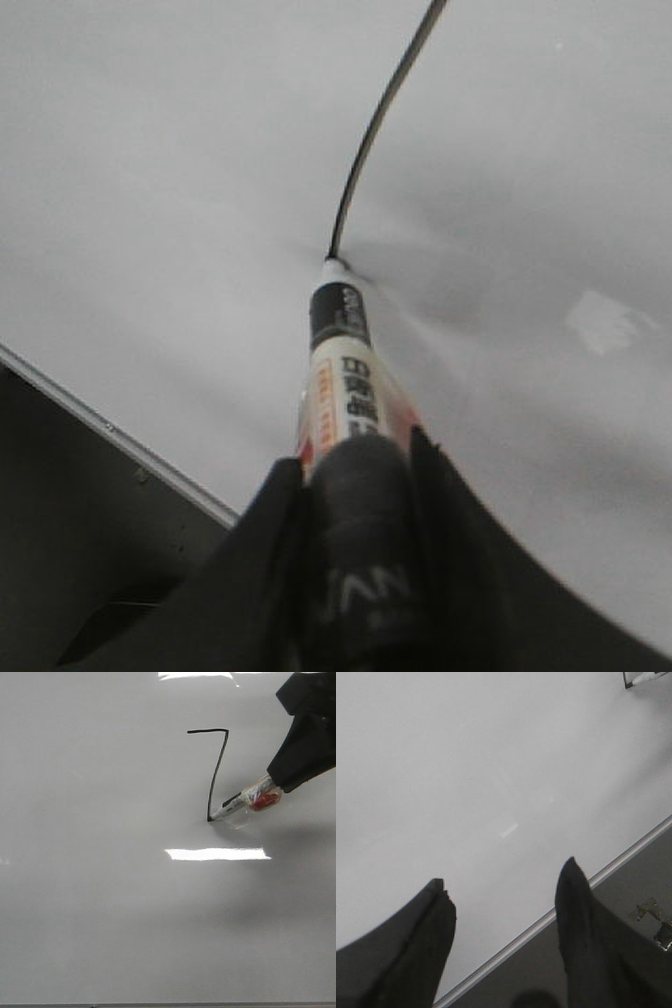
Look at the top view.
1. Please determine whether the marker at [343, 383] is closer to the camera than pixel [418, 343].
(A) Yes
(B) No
(A) Yes
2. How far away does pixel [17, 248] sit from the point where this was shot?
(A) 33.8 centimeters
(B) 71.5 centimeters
(A) 33.8 centimeters
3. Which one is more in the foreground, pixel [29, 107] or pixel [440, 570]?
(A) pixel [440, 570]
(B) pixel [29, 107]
(A) pixel [440, 570]
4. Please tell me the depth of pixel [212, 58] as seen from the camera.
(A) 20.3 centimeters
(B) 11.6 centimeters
(A) 20.3 centimeters
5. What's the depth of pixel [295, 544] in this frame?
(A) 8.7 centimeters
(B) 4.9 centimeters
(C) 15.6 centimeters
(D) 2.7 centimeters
(A) 8.7 centimeters
